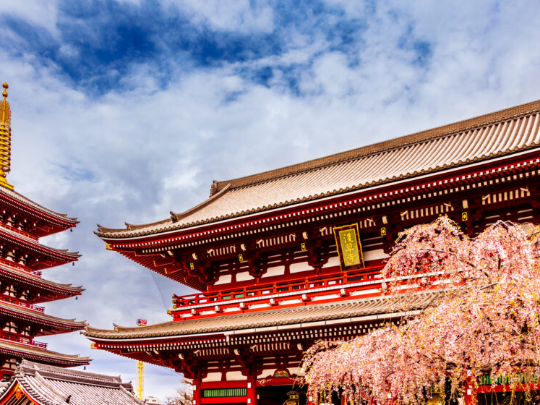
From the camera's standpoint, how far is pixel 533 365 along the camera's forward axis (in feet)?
31.9

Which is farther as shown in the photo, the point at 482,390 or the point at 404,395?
the point at 482,390

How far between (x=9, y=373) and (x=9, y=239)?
846 cm

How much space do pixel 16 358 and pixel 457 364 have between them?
3450 cm

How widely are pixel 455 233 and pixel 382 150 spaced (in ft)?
39.6

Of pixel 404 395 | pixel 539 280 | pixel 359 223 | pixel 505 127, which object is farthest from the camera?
pixel 505 127

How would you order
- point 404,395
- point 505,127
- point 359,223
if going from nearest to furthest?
1. point 404,395
2. point 359,223
3. point 505,127

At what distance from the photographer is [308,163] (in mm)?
25253

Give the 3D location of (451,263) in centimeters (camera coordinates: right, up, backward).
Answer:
(344, -116, -1130)

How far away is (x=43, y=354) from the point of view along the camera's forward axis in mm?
39005

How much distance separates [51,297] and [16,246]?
542 centimetres

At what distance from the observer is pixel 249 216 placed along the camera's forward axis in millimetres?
17442

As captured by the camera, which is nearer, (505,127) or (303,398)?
(303,398)

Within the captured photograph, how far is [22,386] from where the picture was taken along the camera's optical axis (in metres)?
21.9

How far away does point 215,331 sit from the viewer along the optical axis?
1620 cm

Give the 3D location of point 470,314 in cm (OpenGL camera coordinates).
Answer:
(333, -185, -989)

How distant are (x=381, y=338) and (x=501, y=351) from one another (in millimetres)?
2850

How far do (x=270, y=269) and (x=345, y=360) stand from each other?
6.71 metres

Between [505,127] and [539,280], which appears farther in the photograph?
[505,127]

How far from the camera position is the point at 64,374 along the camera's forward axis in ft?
84.9

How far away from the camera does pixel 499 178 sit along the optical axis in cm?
1446

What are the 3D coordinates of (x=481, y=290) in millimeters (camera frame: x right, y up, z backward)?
(3583, -1491, -10121)

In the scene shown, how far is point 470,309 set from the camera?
32.6 feet
